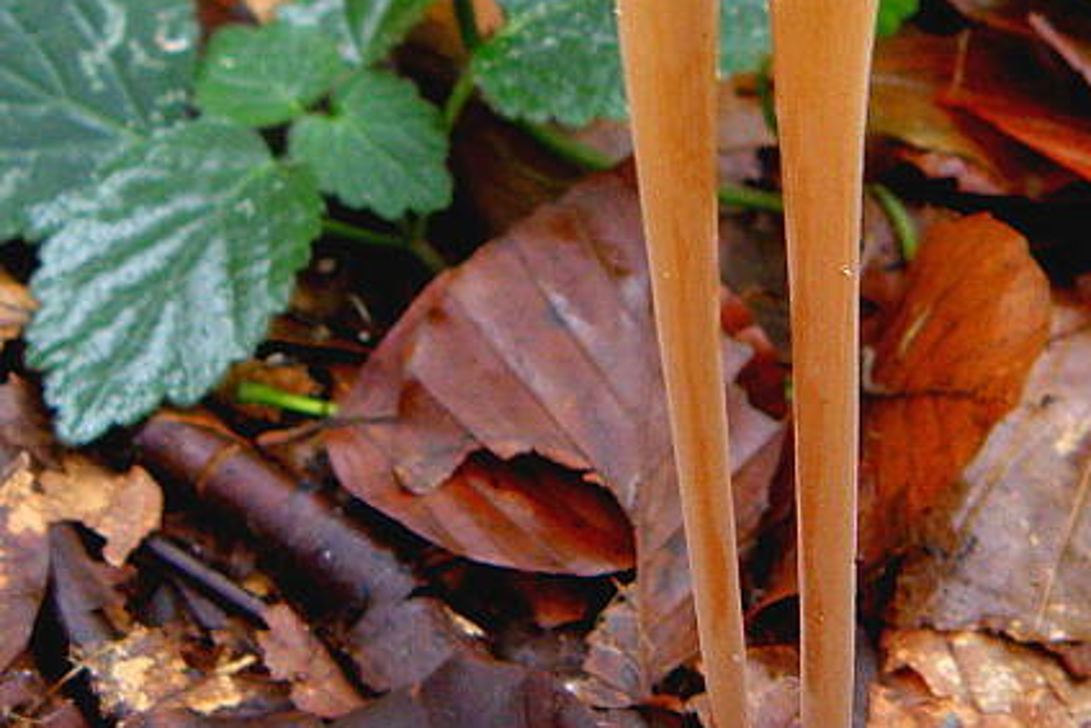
### The green serrated leaf at (165,271) — how wide is it in reality (centimeters)? Leave out the unit.
2.1

### Let me know the depth of the green serrated leaf at (165,271). (in centimeters) Leave out the unit.
21.8

